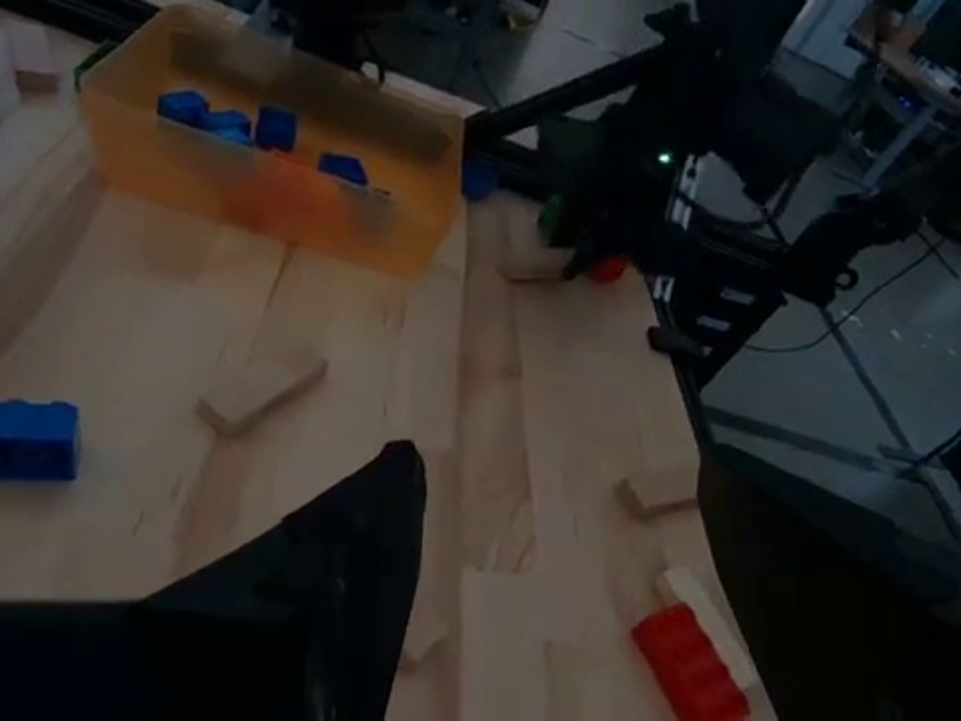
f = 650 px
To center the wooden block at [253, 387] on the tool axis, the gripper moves 156mm to the left and 79mm down.
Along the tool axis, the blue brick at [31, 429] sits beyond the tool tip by 153mm.
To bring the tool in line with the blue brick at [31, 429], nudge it left.
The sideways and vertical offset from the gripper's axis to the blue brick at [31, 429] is 218mm to the left and 64mm down.
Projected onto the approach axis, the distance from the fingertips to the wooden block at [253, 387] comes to 238mm.
